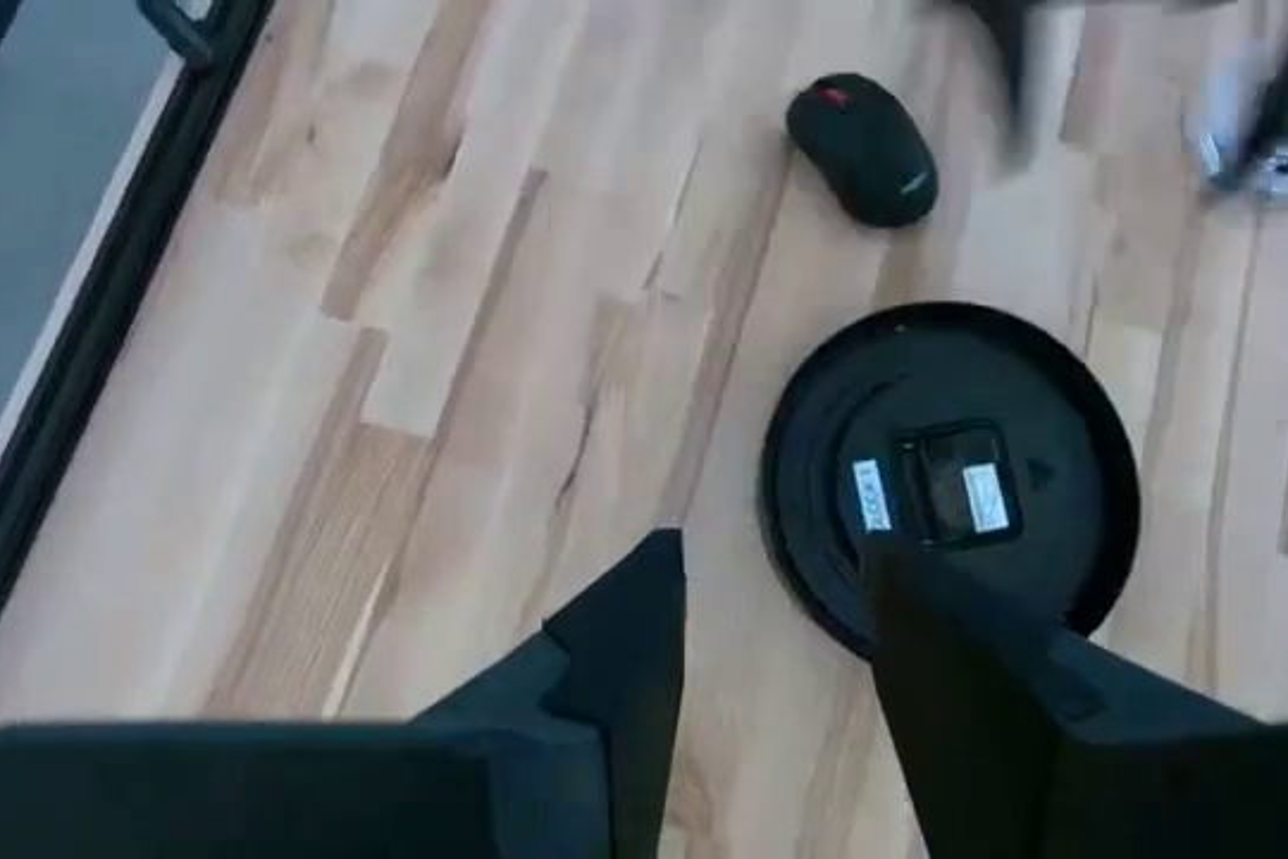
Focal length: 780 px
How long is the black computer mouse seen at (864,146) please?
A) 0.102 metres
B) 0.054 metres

A

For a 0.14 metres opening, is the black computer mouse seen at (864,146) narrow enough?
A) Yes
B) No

A

